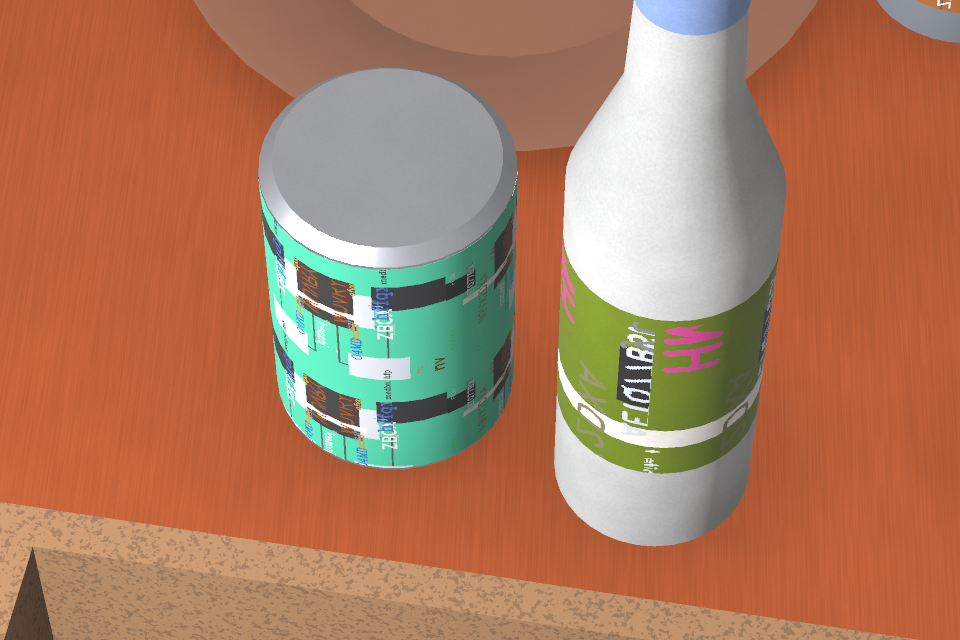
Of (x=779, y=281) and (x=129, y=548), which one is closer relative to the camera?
(x=129, y=548)

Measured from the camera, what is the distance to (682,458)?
2.828 ft

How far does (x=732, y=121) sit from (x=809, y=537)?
180mm

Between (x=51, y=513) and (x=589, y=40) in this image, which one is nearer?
(x=51, y=513)

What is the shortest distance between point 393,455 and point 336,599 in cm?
15.5

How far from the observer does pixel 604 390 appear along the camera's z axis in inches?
33.20

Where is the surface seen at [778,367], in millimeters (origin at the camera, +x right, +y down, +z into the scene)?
(94, 15, 939)

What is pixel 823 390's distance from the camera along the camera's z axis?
934mm

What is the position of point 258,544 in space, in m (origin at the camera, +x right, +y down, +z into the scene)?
(-0.056, 0.057, 0.759)

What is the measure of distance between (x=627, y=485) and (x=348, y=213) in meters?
0.119

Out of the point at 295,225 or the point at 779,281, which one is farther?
the point at 779,281

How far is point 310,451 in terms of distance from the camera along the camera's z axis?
920mm

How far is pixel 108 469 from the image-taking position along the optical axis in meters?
0.916

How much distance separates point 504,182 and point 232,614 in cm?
15.4

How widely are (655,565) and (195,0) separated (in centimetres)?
26.3

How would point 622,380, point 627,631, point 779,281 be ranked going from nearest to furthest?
point 627,631 → point 622,380 → point 779,281

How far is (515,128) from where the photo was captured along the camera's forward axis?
97.9 centimetres

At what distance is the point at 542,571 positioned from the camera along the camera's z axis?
894mm

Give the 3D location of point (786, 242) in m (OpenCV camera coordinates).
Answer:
(0.100, -0.025, 0.968)

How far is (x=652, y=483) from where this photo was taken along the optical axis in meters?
0.872

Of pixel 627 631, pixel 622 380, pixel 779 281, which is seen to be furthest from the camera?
pixel 779 281

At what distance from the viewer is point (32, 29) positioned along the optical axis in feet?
3.355

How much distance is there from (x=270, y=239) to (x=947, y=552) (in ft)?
0.742
